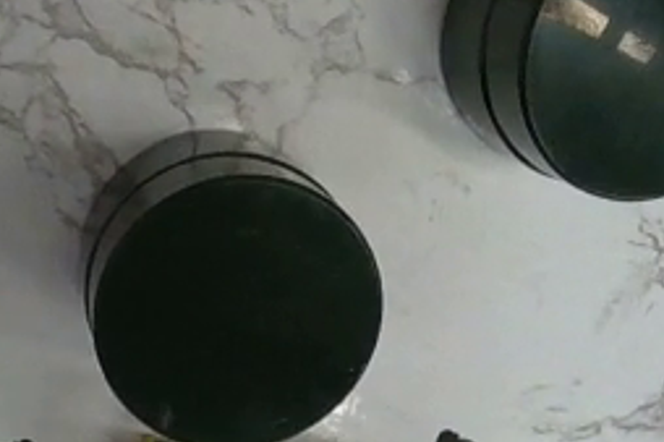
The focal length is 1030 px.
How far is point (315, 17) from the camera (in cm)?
17.3
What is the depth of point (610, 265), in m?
0.20
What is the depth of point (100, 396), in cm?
19.2
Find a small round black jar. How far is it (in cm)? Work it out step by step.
Pixel: (233, 286)
Endpoints: (110, 183), (334, 407)
Span in pixels = sqrt((334 - 110)^2 + (407 - 183)^2) = 317 px
Actual span: about 5.2 cm
Depth = focal length * actual span / span in pixels = 1030 * 5.2 / 317 = 16.9 cm
